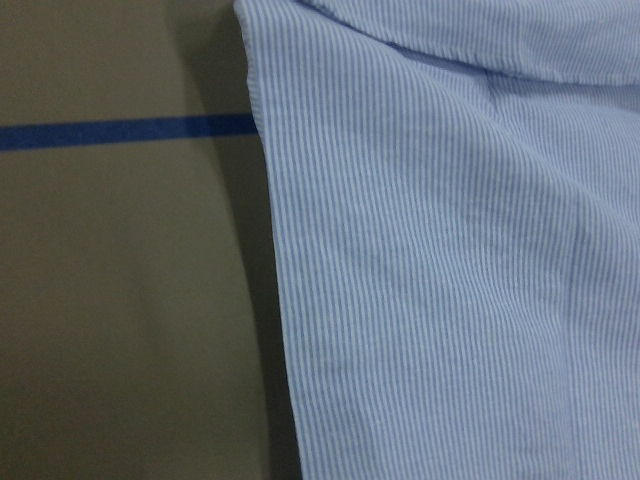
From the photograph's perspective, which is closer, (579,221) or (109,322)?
(109,322)

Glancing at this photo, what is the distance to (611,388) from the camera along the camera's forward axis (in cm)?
21.5

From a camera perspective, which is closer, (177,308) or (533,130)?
(177,308)

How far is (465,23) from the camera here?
8.35 inches

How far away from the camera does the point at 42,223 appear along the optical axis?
0.167 m

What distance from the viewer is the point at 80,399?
161mm

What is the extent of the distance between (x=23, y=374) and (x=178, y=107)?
0.368 ft

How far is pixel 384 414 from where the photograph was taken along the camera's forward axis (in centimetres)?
17.8

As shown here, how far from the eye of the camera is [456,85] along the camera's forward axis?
0.214 m

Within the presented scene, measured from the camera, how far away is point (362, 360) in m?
0.179

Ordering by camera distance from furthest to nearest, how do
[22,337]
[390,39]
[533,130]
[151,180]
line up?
[533,130]
[390,39]
[151,180]
[22,337]

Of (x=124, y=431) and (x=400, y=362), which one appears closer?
(x=124, y=431)

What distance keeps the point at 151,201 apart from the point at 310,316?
0.076 metres

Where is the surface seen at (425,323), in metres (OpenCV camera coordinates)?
(0.043, 0.033, 0.189)

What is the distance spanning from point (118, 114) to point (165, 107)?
0.70 inches

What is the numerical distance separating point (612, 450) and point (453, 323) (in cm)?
10.0

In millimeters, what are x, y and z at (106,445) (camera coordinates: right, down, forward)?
(-74, 70, 160)

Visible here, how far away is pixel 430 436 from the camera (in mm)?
182

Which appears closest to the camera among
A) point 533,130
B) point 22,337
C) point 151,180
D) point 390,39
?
point 22,337

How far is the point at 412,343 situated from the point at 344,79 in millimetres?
109

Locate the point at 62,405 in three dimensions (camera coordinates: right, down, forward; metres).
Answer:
(-0.088, 0.056, 0.159)

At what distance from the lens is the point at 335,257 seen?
0.598ft
